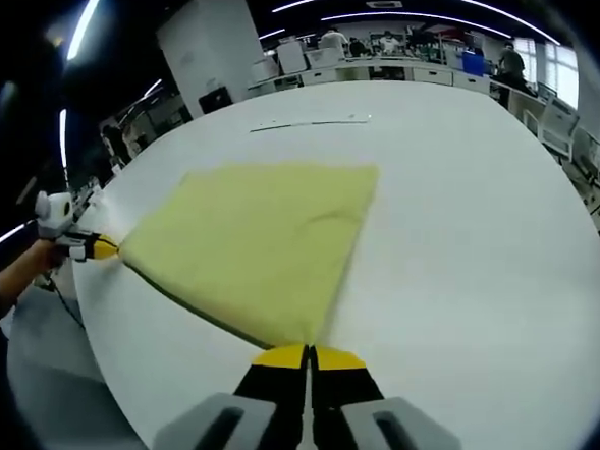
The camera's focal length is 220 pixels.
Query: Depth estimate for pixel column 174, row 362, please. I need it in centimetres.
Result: approximately 13.3cm
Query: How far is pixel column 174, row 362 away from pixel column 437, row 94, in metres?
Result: approximately 0.861m
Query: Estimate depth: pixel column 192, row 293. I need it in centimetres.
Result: approximately 16.9cm
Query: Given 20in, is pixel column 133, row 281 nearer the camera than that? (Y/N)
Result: Y
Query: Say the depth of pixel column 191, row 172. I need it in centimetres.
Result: approximately 41.9cm
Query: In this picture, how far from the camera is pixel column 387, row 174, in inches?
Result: approximately 9.3in
